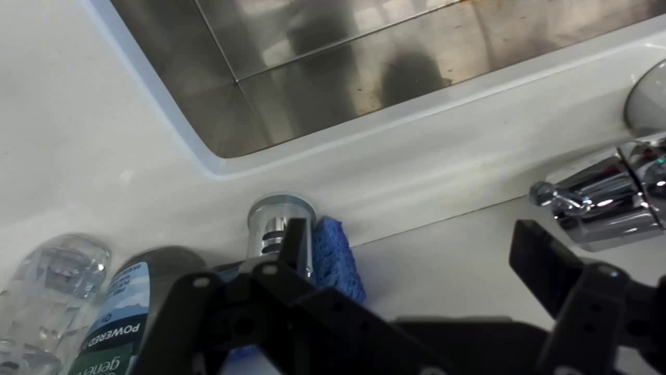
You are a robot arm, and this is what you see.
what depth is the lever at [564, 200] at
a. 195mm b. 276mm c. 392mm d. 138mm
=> a
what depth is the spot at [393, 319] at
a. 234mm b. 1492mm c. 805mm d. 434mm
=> a
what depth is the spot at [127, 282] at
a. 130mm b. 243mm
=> b
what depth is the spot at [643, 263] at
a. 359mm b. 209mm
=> b
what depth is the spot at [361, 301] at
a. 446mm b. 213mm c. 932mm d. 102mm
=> b
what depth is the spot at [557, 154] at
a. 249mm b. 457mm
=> a
